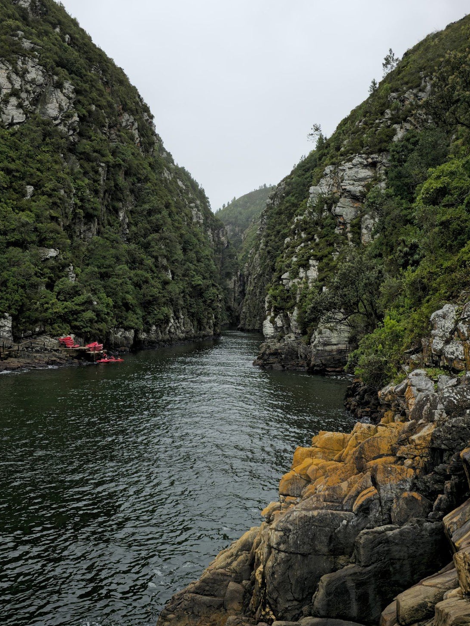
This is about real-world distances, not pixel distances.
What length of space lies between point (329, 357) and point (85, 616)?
4720cm

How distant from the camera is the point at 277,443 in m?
27.7

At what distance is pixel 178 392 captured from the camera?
42.6m

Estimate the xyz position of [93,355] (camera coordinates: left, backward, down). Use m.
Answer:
(22.54, -62.54, 6.81)

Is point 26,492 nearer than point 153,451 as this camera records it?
Yes

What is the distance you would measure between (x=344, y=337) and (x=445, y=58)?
35628 millimetres

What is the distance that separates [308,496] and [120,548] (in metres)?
8.29

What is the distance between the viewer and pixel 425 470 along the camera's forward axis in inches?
483

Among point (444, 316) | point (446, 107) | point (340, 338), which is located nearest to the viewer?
point (444, 316)

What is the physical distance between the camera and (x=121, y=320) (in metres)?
75.0

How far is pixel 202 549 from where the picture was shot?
15.9 meters

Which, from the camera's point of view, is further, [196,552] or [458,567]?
[196,552]

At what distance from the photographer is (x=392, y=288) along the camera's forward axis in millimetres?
38109

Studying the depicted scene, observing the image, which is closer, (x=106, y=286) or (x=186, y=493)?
(x=186, y=493)

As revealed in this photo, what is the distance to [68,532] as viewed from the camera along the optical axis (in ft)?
54.2

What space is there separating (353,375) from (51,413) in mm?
36654

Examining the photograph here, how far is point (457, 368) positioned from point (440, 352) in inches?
79.3

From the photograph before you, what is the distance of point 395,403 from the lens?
23632 mm

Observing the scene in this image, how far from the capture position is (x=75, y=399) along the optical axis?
37715 mm

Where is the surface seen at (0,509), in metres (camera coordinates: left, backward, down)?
(10.78, -17.89, 9.03)

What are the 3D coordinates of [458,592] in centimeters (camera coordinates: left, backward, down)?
(-461, -827, 579)

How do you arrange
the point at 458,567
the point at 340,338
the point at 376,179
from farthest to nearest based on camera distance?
the point at 376,179
the point at 340,338
the point at 458,567

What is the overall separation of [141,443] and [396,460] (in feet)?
62.7
